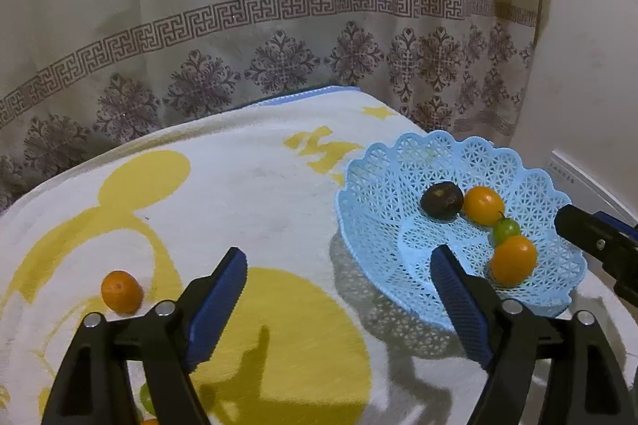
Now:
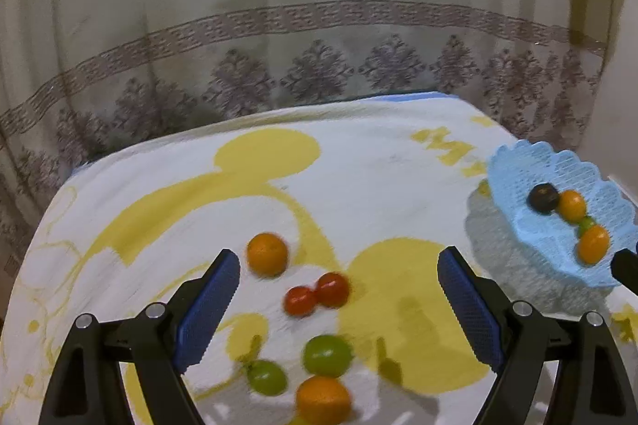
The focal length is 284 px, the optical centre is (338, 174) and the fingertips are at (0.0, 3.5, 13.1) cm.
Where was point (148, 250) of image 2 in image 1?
[43, 289]
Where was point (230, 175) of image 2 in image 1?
[107, 208]
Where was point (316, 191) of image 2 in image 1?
[175, 219]
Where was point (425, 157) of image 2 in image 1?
[294, 166]
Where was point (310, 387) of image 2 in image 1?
out of view
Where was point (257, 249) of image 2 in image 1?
[106, 289]
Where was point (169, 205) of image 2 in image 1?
[59, 244]
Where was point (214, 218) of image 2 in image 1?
[89, 255]
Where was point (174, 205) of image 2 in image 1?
[62, 244]
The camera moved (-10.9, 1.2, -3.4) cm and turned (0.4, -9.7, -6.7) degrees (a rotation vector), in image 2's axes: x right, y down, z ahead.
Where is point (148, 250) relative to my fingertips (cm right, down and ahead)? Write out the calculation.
In image 1: (43, 289)
Lens distortion: too large to triangulate
Depth ≈ 25.2 cm
Right of the camera ≈ -20.9 cm
Down from the camera ≈ 8.3 cm
Offset = (right, down, depth) - fingertips = (-20.9, 8.3, 25.2) - (0.0, 3.5, 13.1) = (-20.9, 4.8, 12.1) cm
Would closing now pinch that exact spot? no
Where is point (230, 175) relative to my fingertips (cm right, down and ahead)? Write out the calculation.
In image 1: (107, 208)
Lens distortion: too large to triangulate
Depth ≈ 34.9 cm
Right of the camera ≈ -13.9 cm
Down from the camera ≈ 0.2 cm
Offset = (right, down, depth) - fingertips = (-13.9, 0.2, 34.9) - (0.0, 3.5, 13.1) = (-13.9, -3.3, 21.8) cm
Would closing now pinch that exact spot? no
